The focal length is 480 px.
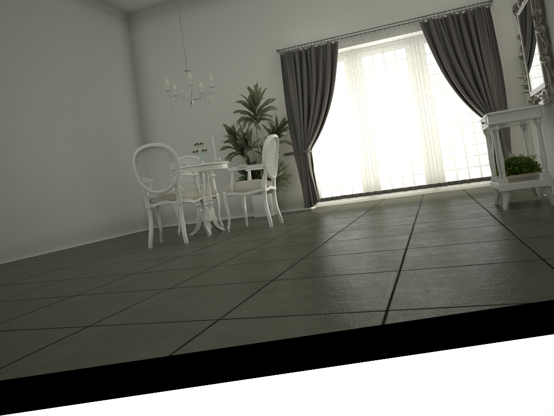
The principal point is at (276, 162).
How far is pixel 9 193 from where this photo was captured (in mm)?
5928

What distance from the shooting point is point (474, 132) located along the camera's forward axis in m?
7.01

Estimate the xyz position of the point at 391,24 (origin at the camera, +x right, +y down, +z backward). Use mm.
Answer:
(1751, -2101, -7273)

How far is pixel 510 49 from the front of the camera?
6955 mm

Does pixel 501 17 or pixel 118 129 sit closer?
pixel 501 17

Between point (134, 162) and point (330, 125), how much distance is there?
146 inches

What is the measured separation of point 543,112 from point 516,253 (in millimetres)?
2641

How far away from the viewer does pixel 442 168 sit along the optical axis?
23.4ft

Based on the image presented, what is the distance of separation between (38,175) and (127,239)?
147 cm

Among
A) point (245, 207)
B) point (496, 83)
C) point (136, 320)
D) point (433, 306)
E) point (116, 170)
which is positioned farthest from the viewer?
point (116, 170)

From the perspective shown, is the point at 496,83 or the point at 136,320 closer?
the point at 136,320

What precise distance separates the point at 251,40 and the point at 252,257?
566 cm

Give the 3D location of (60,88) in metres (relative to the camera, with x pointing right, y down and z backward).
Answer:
(-3.19, -1.10, -7.05)

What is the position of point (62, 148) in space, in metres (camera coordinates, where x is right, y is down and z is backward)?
(-3.10, -0.21, -6.90)

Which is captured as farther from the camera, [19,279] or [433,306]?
[19,279]

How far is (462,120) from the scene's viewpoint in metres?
7.05

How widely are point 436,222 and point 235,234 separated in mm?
2278

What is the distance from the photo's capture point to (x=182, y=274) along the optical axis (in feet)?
9.59

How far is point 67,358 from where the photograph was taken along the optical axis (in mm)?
1552

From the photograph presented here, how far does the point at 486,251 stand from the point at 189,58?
23.5 ft

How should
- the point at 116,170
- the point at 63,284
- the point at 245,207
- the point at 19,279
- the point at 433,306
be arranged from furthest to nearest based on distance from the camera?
the point at 116,170 > the point at 245,207 > the point at 19,279 > the point at 63,284 > the point at 433,306

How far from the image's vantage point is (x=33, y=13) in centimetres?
676

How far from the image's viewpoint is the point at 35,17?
678 cm
